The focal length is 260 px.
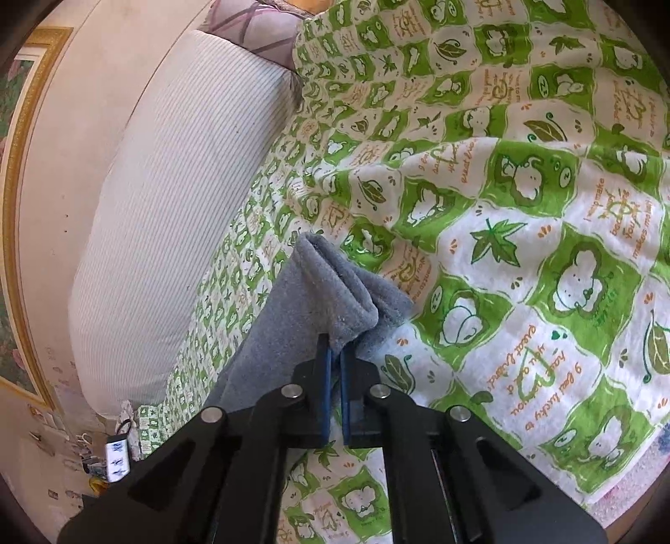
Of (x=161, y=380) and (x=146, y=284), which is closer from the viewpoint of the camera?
(x=146, y=284)

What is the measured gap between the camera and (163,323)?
588mm

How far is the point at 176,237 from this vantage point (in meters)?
0.49

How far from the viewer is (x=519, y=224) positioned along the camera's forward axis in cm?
8.0

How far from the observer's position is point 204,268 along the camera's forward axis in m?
0.55

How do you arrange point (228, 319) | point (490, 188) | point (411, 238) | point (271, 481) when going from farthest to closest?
point (228, 319) → point (411, 238) → point (490, 188) → point (271, 481)

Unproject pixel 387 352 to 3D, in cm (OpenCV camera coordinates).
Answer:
(2.6, 3.6, 11.8)

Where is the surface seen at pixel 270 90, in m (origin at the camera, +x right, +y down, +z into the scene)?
(-0.121, -0.363, 0.396)

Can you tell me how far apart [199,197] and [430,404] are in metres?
0.54

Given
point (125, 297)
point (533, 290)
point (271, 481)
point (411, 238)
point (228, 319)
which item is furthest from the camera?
point (125, 297)

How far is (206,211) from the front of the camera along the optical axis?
0.49 metres

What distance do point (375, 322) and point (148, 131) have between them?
56.6cm

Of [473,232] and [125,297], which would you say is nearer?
[473,232]

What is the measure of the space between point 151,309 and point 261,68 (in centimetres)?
62.5

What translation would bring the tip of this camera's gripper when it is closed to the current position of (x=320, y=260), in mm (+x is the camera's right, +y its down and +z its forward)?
(-8, -46, 18)

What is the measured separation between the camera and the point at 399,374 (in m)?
0.11

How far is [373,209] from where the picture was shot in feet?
0.52

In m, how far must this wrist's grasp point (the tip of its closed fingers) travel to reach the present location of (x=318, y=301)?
0.03

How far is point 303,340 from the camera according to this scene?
14.1 cm

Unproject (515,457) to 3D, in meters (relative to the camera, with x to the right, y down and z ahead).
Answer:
(0.050, 0.049, 0.044)

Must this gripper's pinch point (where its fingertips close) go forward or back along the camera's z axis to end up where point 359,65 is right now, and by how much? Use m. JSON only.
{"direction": "forward", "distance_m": 0.076}

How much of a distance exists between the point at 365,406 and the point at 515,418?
0.05 metres

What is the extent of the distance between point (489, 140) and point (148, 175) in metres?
0.57

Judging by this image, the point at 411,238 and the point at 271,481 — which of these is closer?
the point at 271,481

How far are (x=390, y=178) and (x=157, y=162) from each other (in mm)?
504

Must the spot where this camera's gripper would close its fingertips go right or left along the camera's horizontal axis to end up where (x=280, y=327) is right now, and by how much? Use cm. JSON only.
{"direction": "left", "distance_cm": 3.5}

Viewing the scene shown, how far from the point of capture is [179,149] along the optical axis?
40.6cm
